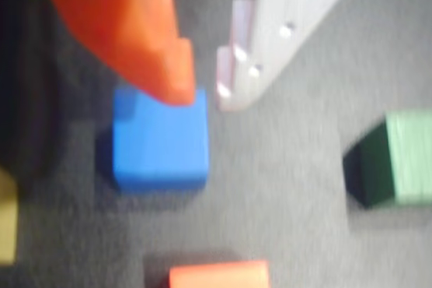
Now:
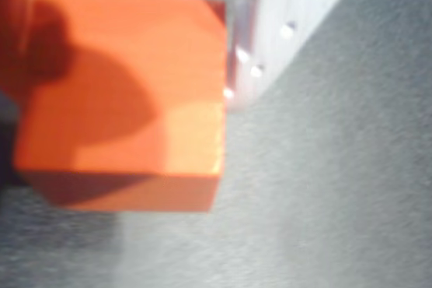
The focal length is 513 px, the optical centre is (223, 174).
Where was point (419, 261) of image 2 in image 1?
out of view
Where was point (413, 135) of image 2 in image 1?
out of view
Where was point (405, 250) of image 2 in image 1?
out of view
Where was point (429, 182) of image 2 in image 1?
out of view
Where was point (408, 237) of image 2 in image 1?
out of view
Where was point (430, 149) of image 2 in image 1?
out of view
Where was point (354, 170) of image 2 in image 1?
out of view
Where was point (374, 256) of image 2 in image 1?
out of view
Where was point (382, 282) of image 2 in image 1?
out of view
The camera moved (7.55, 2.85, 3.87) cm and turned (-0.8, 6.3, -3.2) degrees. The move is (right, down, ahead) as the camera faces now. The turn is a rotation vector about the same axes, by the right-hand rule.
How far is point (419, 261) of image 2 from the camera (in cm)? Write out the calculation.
Same point in image 1: out of view, so can't triangulate
Estimated depth ~ 16.9 cm
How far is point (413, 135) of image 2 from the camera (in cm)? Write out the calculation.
Same point in image 1: out of view, so can't triangulate
Estimated depth ~ 18.2 cm
